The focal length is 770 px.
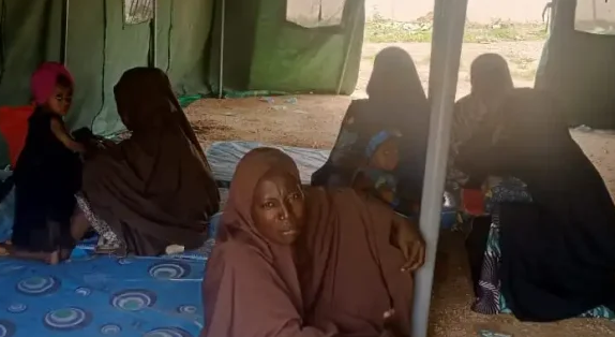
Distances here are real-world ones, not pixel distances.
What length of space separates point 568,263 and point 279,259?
1.75 metres

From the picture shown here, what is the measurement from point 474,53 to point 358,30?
4.27 metres

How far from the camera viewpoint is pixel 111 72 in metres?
6.26

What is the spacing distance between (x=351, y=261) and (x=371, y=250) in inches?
3.3

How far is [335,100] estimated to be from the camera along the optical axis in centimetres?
856

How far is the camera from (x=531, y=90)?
3700 mm

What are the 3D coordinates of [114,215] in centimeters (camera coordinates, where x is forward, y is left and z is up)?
(371, 94, -23)

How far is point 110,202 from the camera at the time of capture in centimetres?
370

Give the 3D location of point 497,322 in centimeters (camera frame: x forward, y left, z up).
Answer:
(339, -83, -67)

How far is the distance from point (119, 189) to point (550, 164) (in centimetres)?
203

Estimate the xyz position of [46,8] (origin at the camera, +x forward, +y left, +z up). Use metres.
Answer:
(5.08, 1.73, 1.06)

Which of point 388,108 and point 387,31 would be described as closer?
point 388,108

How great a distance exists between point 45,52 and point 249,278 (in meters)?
3.47

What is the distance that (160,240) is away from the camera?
375 cm

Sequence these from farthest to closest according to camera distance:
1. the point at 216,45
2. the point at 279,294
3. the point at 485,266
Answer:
the point at 216,45
the point at 485,266
the point at 279,294

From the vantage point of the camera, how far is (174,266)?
363 centimetres

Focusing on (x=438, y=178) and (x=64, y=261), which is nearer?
(x=438, y=178)

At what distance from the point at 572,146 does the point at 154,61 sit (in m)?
4.41

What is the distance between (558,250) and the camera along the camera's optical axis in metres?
3.49

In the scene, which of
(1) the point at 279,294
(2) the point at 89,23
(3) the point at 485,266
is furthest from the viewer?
(2) the point at 89,23

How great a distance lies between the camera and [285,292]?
224 centimetres

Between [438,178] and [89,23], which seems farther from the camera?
[89,23]

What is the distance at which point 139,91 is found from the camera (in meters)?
3.94
